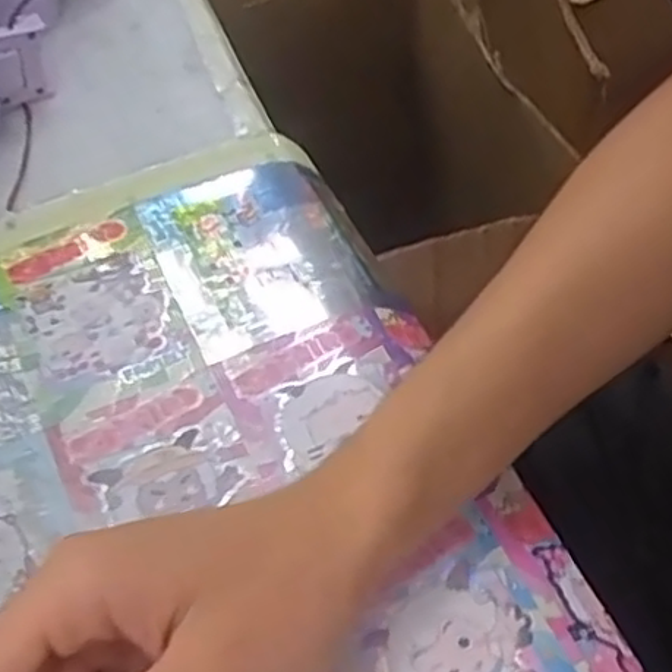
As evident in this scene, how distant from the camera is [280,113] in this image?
0.855 m

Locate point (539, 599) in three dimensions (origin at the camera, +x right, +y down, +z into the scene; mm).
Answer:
(68, 88, 281)

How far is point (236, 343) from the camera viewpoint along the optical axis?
0.338 meters

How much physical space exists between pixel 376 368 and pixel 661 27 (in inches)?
30.93

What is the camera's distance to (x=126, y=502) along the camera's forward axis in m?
0.299

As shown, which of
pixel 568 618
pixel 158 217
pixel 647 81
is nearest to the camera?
pixel 568 618

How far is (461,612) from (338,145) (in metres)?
0.699

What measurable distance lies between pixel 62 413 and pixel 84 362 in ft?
0.079

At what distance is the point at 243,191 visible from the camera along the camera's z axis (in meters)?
0.379

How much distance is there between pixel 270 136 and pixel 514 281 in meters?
0.164

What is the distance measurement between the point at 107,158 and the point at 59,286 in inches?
2.87

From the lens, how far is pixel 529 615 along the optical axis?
0.902 ft

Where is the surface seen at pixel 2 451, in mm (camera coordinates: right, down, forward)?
(-125, 43, 311)

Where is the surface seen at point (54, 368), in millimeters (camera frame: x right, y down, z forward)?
(-111, 13, 332)

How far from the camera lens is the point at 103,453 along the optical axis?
1.017 feet

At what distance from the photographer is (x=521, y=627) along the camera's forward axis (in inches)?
10.69

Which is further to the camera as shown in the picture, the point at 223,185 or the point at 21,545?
the point at 223,185

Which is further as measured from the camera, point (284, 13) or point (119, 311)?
point (284, 13)

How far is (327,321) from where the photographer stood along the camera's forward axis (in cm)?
34.4

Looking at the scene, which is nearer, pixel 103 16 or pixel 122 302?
pixel 122 302

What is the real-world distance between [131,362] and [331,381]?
0.263 ft

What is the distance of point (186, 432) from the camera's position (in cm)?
31.6

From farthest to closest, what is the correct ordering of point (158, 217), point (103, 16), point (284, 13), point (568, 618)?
1. point (284, 13)
2. point (103, 16)
3. point (158, 217)
4. point (568, 618)
